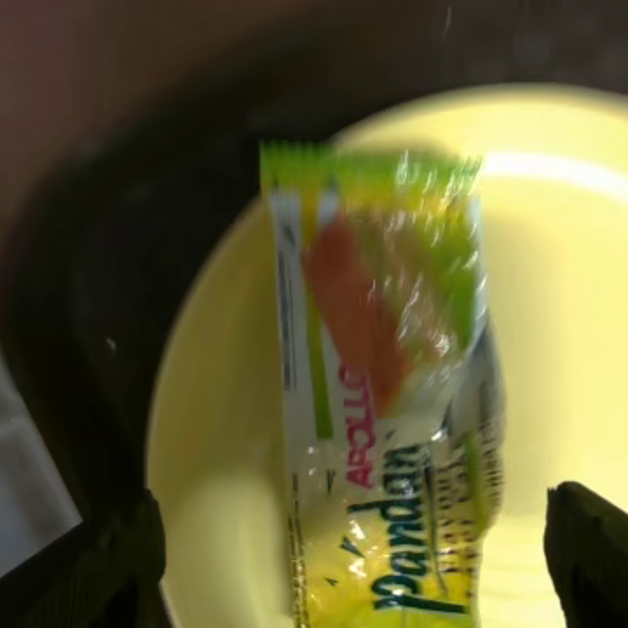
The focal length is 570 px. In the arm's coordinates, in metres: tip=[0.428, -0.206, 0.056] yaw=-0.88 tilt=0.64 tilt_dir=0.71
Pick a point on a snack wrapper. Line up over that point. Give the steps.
Snack wrapper: pixel (391, 389)
Going straight down, the gripper lands at: (345, 487)
Offset right in the image ≈ 0.012 m
Offset up in the image ≈ 0.024 m
Image right, in the arm's axes = (cos(yaw), sin(yaw)) = (cos(-0.88), sin(-0.88)) = (0.637, -0.771)
Image up, in the arm's axes = (-sin(yaw), cos(yaw)) = (0.771, 0.637)
Move = offset right × image right + offset up × image up = 0.012 × (0.637, -0.771) + 0.024 × (0.771, 0.637) = (0.026, 0.006) m
Goal = tip + move = (0.428, -0.206) + (0.026, 0.006) = (0.454, -0.200) m
Distance to move = √(0.026² + 0.006²) = 0.027 m
Lined up to begin with (within 0.02 m)? 0.027 ≥ 0.02, so no
